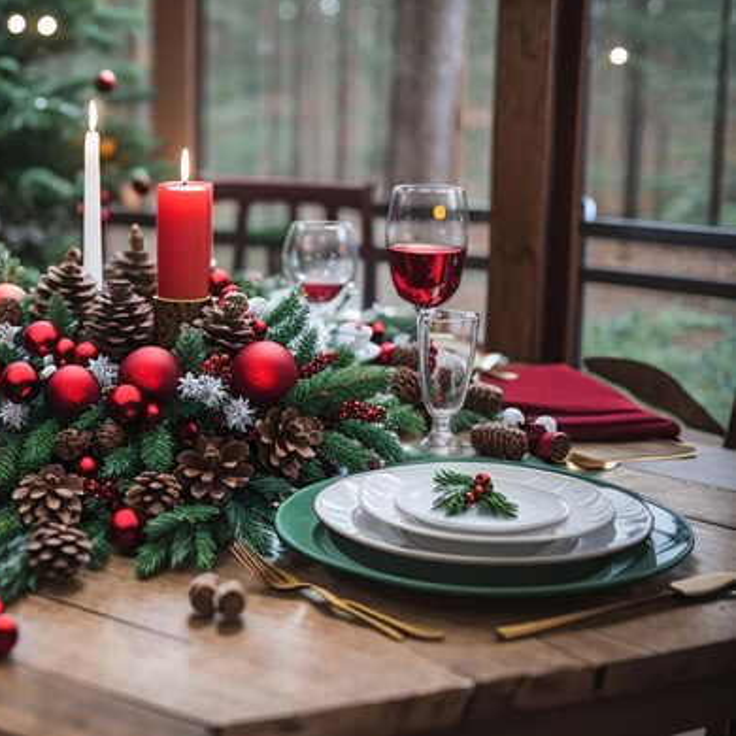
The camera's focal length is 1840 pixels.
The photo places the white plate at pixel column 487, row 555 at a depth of 1.40 m.
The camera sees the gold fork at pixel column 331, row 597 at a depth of 1.37 m.
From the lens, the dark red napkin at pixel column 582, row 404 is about 1.89 m away.
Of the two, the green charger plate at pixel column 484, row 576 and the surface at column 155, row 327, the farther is the surface at column 155, row 327.
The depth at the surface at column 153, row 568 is 1.43 m.
